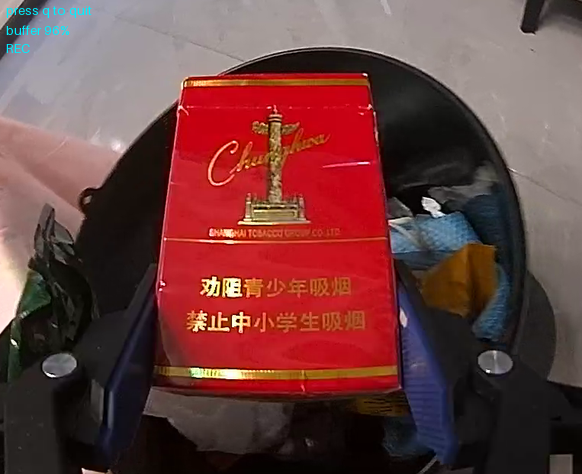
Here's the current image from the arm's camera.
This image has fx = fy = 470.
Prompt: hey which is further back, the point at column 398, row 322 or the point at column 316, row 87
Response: My answer is the point at column 316, row 87.

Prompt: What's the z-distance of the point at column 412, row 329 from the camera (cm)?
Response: The camera is 9.7cm from the point at column 412, row 329.

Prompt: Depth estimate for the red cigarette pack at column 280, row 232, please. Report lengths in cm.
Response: Approximately 11.3cm.

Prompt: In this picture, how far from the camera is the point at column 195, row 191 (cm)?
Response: Somewhere near 11.7cm.

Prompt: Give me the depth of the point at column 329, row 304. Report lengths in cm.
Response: Depth: 10.6cm.

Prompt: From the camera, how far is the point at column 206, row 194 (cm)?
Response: It's 11.7cm away.

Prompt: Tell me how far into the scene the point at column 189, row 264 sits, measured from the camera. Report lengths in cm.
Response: The camera is 11.0cm from the point at column 189, row 264.

